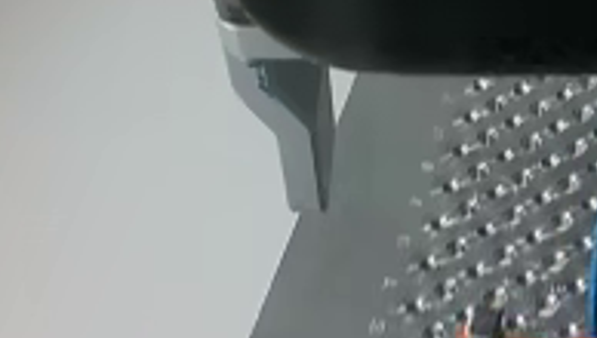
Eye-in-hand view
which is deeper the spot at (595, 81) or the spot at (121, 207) spot at (121, 207)
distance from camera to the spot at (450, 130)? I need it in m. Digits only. 0.42
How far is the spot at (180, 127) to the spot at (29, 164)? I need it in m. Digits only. 0.23
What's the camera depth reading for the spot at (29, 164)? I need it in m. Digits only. 1.50
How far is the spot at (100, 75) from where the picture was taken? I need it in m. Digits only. 1.58
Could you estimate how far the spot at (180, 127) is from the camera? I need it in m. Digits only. 1.48
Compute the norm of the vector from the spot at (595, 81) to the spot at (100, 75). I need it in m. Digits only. 1.26
